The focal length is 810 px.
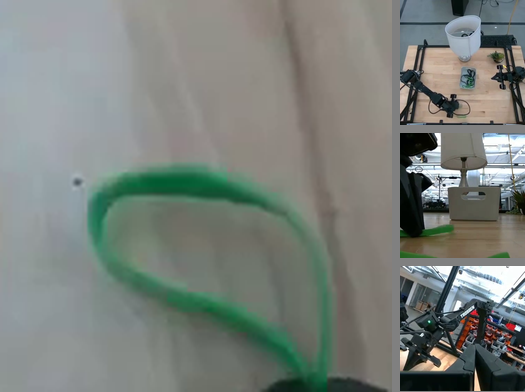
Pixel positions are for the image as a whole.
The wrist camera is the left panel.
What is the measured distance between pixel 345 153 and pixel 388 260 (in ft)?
0.057

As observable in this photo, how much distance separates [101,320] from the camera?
113 mm

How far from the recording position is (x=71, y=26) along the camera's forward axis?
130 millimetres

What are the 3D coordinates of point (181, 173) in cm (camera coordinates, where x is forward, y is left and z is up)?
(11.8, 0.2, 0.3)

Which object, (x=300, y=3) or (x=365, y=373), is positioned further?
(x=300, y=3)

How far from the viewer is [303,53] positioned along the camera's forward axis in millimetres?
126

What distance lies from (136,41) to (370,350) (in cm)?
5.9

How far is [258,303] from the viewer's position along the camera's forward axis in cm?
11.3

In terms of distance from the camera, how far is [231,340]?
111 mm

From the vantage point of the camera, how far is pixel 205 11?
0.130 m

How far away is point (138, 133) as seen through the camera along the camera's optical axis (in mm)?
122

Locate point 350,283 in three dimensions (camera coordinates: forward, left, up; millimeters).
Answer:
(113, -22, -12)

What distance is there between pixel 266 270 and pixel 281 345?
0.011 m

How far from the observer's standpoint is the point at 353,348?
11.0 centimetres

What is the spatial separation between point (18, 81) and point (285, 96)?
4.1 cm

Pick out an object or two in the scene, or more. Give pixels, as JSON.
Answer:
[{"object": "light-green rubber band", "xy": [203, 251]}]
